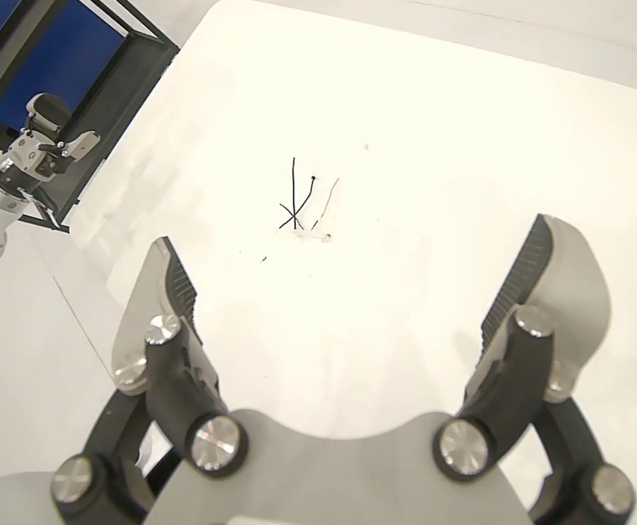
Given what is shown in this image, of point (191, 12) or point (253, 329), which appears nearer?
point (253, 329)

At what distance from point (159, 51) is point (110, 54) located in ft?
1.217

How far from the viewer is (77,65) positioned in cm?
132.7

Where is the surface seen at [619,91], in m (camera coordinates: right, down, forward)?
(0.318, -0.177, 0.304)

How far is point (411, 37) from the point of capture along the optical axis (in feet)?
1.385

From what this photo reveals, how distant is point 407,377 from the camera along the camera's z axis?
0.359m

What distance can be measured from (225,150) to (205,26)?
1.134ft

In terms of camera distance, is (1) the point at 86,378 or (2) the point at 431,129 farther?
(1) the point at 86,378

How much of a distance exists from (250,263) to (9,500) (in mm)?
406

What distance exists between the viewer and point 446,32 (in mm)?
1154

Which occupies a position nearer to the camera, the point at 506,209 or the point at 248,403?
the point at 506,209

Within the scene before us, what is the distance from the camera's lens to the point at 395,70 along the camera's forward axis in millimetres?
427

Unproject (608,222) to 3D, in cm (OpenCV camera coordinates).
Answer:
(28.2, -3.7, 29.9)

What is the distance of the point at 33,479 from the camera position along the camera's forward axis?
0.464 metres

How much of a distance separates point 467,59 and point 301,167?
25.8 centimetres

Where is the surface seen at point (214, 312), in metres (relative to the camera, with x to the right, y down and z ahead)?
(-0.140, 0.069, 0.483)

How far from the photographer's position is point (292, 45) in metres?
0.526

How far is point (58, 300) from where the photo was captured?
180.5cm

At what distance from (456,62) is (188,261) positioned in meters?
0.474

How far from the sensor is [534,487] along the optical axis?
29.6cm

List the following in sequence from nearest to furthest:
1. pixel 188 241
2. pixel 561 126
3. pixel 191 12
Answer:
pixel 561 126 → pixel 188 241 → pixel 191 12

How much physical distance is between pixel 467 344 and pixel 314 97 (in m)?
0.394

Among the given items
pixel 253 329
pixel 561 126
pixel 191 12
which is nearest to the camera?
pixel 561 126
